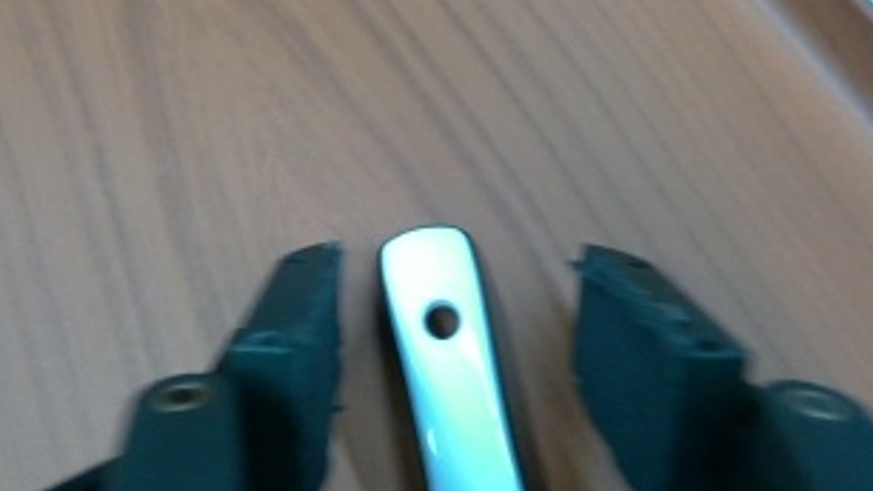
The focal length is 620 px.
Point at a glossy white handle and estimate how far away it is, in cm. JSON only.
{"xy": [457, 403], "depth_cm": 9.8}
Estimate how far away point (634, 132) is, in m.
0.125
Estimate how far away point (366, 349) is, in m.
0.112
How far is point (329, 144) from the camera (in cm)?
12.6
